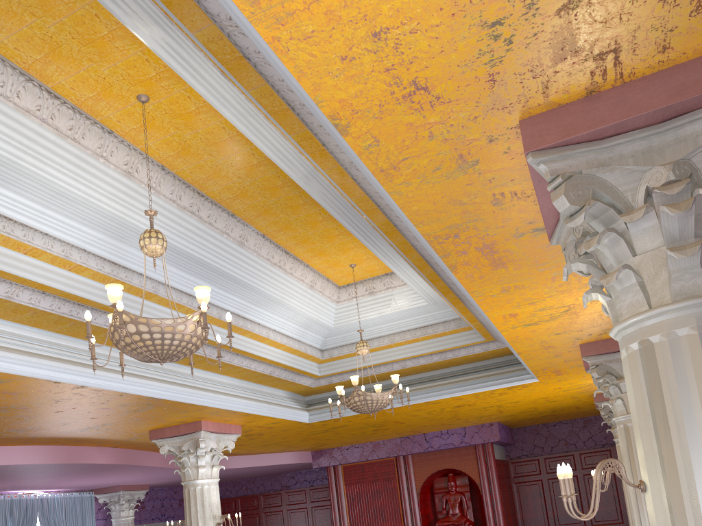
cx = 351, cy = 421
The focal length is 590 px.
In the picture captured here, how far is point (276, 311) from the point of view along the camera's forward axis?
8.03m

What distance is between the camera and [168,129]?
4.85 m

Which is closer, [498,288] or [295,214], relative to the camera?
[498,288]

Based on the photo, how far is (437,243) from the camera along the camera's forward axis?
3632 millimetres

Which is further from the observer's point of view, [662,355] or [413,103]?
[662,355]

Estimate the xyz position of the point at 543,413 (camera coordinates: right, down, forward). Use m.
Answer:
(4.36, -0.17, 13.27)

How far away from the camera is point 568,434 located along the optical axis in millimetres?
15335

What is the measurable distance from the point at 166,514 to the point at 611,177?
714 inches

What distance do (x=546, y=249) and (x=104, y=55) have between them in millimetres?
3289

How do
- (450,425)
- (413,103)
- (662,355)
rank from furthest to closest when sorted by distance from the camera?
(450,425), (662,355), (413,103)

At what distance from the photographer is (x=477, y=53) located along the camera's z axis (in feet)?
6.85

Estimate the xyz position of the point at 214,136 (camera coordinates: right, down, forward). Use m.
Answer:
(-1.17, -2.43, 5.01)

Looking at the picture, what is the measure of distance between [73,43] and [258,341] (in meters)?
4.48

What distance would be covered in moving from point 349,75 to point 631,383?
1763 millimetres

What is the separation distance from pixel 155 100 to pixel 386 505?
11876 mm

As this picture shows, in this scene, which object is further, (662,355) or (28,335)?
(28,335)

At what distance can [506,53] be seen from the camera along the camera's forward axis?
2.11 m

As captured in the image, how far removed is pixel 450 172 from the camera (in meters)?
2.85

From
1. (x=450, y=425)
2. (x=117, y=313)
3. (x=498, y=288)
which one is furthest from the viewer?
(x=450, y=425)

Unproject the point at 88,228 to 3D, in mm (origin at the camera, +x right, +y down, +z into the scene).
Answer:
(-2345, -1716, 5236)

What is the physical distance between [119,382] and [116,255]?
146cm

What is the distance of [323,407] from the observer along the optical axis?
10408 mm

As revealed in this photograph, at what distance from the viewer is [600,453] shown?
14.9 m
